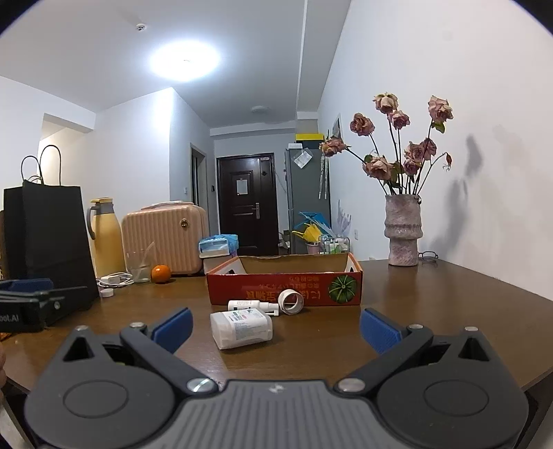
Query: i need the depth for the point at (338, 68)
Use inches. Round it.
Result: 78 in
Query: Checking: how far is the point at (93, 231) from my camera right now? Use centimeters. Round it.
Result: 78 cm
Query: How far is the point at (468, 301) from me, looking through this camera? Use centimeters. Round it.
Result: 42 cm
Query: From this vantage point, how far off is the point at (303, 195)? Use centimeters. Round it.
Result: 330 cm
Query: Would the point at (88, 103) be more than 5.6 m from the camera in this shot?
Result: nope
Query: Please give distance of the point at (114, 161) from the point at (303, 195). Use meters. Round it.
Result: 2.61 m
